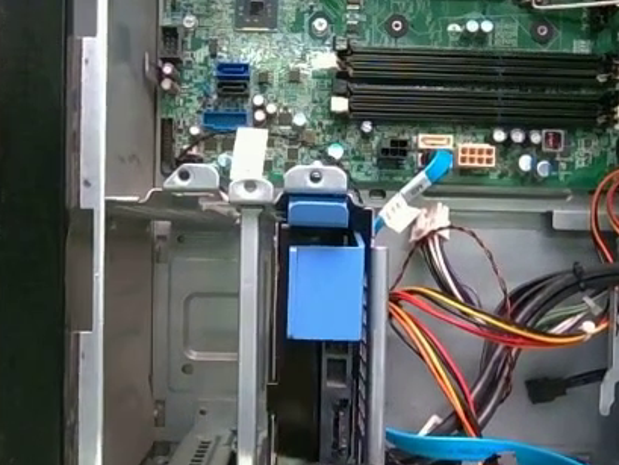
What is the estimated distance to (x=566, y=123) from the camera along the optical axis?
0.303 metres

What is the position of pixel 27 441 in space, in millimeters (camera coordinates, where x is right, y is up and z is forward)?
(-71, -53, 148)

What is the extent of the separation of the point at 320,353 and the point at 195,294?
162mm

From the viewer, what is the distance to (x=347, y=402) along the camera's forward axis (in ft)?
0.560

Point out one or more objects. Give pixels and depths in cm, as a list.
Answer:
- disk (326, 294): 16.6 cm

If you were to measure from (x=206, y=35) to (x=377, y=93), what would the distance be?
9.1 centimetres

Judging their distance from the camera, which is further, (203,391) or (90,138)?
(203,391)

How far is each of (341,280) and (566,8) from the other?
0.745 feet

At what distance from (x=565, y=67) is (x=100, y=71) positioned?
239mm

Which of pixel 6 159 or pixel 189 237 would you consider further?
pixel 189 237

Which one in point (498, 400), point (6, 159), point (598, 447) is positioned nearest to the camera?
point (6, 159)

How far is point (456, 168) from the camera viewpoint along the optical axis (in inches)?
12.13

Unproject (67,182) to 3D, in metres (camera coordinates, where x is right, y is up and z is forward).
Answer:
(-0.061, 0.012, 0.151)

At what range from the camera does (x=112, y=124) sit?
245 mm

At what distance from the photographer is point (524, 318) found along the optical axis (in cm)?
26.9

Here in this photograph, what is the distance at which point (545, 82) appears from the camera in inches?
11.94

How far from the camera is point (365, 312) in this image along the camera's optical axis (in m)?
0.177

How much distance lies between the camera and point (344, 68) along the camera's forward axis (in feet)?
0.965
